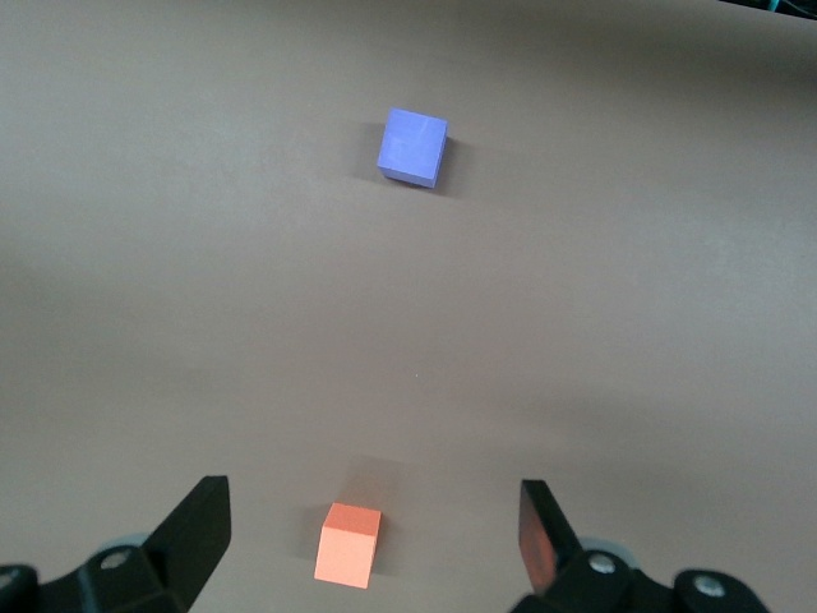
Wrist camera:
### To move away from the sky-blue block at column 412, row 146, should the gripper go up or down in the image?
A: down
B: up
A

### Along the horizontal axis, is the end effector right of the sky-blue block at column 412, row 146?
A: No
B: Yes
A

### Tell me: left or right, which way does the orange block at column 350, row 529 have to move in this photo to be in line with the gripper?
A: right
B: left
A

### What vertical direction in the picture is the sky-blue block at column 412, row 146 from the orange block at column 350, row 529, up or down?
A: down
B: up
B

